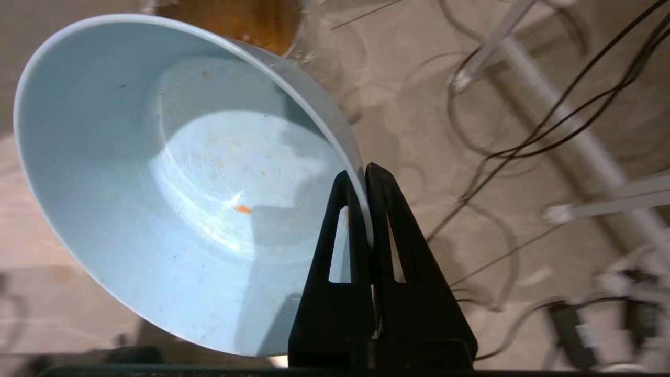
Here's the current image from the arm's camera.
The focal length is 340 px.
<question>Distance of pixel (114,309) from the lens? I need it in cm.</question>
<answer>Around 62.8 centimetres.</answer>
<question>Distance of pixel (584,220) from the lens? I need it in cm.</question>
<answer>Around 69.9 centimetres.</answer>
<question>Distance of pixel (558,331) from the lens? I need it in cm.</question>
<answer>Around 63.0 centimetres.</answer>
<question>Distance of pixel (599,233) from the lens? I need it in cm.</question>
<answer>Around 69.5 centimetres.</answer>
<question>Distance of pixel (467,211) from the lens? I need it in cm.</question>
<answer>Around 67.7 centimetres.</answer>
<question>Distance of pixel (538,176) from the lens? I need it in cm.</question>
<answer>Around 70.0 centimetres.</answer>
